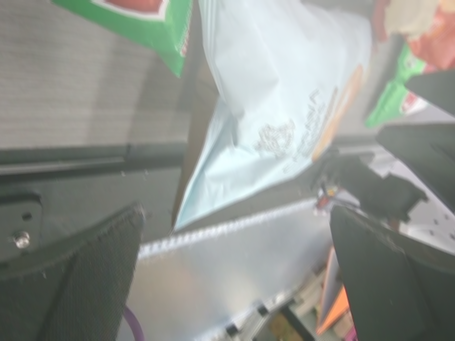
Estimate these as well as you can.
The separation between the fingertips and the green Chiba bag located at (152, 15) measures 9.4 cm.
